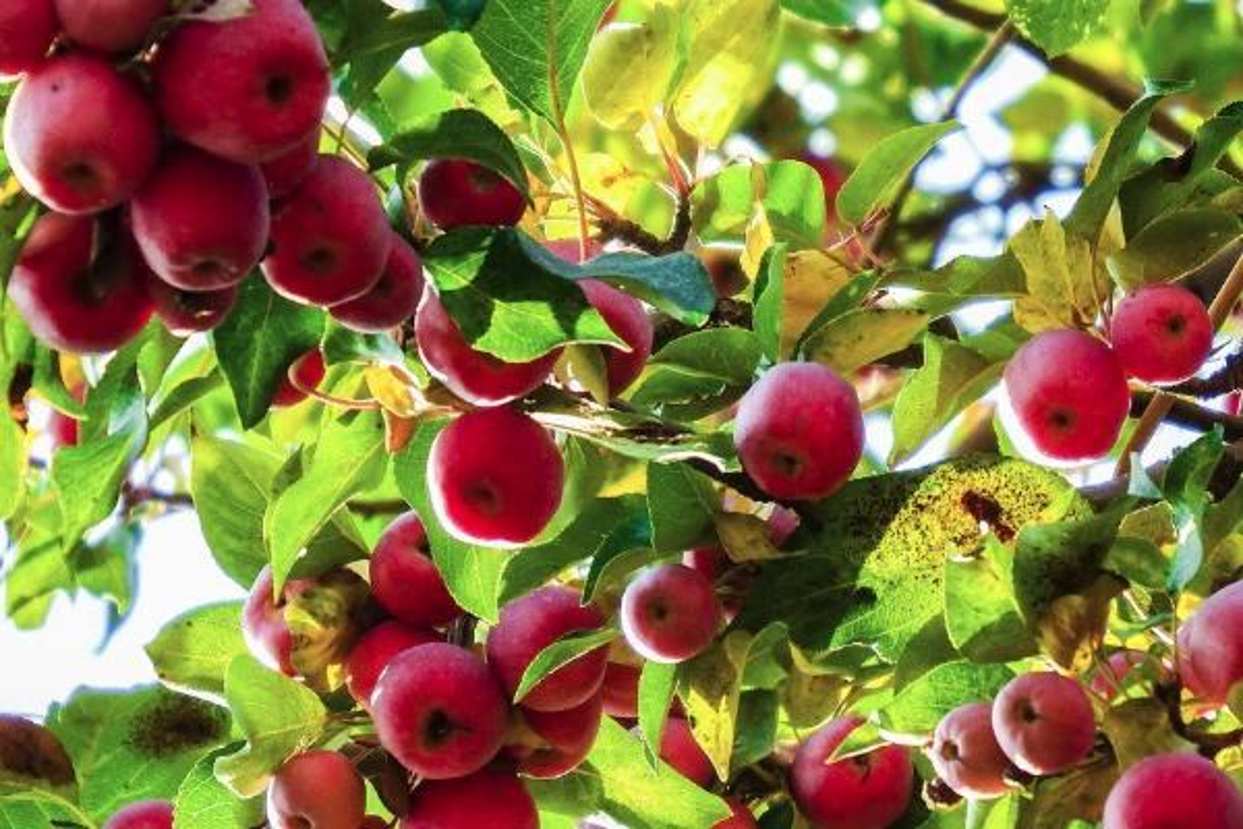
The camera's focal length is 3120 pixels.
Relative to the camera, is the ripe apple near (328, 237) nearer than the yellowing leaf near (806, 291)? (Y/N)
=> Y
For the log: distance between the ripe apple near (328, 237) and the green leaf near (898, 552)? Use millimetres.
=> 166 mm
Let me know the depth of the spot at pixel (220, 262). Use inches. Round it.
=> 24 in
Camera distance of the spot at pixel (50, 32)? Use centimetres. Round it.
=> 61 cm
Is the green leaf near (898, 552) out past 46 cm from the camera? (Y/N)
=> Y
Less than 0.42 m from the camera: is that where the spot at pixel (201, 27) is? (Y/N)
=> N
